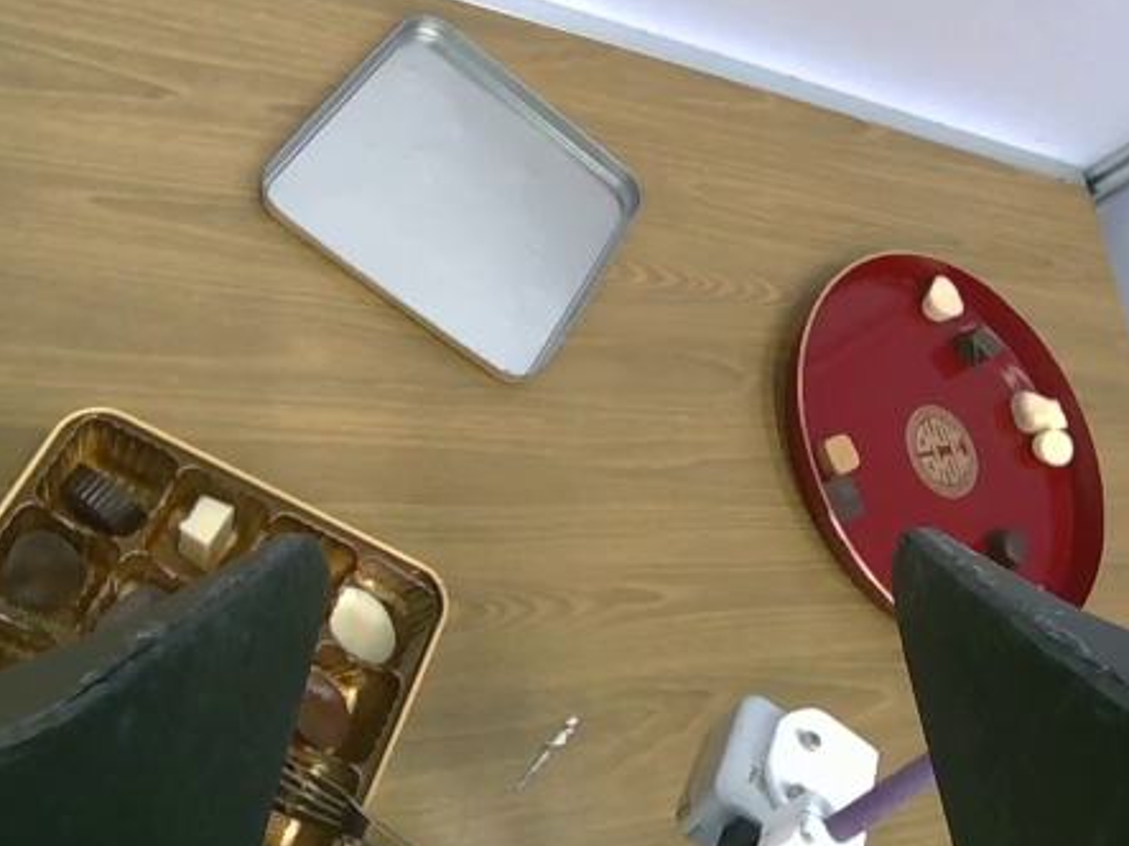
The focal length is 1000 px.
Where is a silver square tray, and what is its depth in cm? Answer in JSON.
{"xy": [434, 174], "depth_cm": 59.8}
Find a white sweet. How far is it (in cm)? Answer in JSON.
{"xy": [360, 625], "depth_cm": 46.0}
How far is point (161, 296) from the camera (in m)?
0.494
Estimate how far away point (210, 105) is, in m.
0.540
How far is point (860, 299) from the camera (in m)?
0.738
